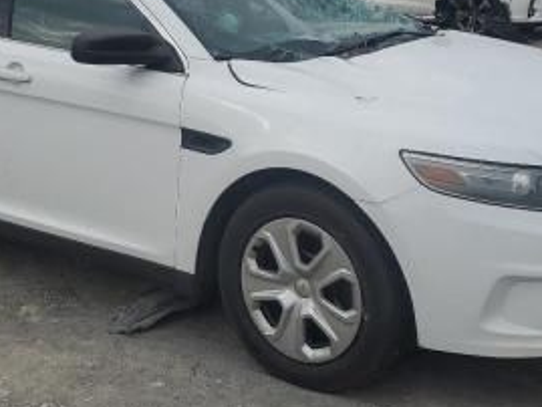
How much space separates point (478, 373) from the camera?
13.5ft

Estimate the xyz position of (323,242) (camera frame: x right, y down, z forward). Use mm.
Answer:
(178, 132, 3734)

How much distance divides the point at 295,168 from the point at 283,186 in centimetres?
9

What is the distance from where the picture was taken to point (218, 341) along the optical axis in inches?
172

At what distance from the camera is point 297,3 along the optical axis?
475 centimetres

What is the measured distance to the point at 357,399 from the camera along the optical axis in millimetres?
3860

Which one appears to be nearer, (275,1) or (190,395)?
(190,395)

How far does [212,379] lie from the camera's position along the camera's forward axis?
4.05m

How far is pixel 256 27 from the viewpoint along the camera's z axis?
14.5 ft

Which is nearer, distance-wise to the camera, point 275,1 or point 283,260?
point 283,260

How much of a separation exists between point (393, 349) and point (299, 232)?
506 millimetres

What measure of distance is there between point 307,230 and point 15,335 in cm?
142

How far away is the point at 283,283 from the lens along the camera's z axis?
12.6ft

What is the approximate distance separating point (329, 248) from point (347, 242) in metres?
0.08

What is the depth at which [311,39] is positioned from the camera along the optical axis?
4440 mm

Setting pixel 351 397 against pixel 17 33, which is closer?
pixel 351 397

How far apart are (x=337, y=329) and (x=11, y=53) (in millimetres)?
1883

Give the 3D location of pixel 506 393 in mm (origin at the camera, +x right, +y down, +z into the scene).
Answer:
(841, 677, 3968)

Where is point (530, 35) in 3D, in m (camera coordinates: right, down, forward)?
(3.54, -2.29, 14.80)

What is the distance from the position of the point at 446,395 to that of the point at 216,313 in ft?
3.72

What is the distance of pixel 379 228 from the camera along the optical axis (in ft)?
11.8
